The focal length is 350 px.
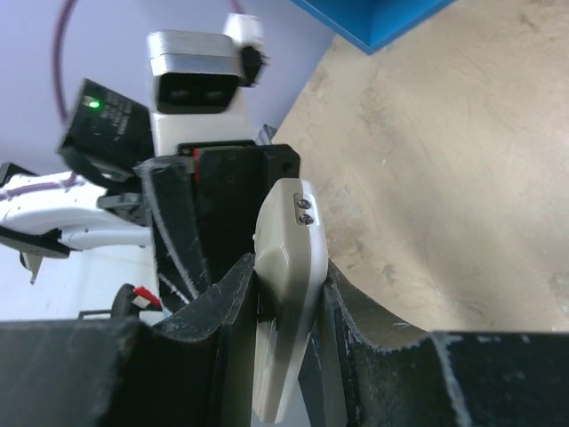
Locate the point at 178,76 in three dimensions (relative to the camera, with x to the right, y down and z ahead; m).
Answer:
(-0.053, -0.067, 0.164)

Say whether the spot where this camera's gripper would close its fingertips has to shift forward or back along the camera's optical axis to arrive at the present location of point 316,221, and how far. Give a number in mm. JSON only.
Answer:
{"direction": "back", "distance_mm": 34}

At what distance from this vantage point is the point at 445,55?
0.38 meters

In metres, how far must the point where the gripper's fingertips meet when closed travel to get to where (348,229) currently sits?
0.30

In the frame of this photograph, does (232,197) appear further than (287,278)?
Yes

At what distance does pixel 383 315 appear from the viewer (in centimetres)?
8.2

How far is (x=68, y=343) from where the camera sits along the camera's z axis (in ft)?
0.11

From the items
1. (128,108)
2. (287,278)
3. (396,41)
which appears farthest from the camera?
(396,41)

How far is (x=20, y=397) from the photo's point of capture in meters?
0.03

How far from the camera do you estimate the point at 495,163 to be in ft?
1.01

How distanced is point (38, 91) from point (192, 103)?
546mm

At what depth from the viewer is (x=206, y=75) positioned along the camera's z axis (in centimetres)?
16.7

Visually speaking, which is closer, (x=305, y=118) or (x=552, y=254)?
(x=552, y=254)

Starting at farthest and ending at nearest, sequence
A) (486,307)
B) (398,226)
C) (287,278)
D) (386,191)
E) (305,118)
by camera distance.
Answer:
1. (305,118)
2. (386,191)
3. (398,226)
4. (486,307)
5. (287,278)

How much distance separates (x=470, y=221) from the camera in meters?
0.31

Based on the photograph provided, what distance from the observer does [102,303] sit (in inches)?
95.42

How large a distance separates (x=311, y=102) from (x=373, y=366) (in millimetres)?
590

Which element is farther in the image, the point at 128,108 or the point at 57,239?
the point at 57,239

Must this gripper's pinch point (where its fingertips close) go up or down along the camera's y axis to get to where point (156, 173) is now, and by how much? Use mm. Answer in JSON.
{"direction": "up", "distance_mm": 41}

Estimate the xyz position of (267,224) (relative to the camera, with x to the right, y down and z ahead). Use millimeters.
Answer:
(-9, 2, 123)

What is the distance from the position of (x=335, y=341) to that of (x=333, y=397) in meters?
0.01

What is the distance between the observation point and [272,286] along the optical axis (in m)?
0.11

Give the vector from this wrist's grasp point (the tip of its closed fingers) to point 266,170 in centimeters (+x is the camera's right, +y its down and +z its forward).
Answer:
(-1.4, -4.7, 5.8)

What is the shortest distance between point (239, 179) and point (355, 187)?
27.0cm

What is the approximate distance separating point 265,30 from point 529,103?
0.44m

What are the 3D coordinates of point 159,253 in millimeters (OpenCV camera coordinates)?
(-78, 20, 207)

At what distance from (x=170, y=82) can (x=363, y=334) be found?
152 mm
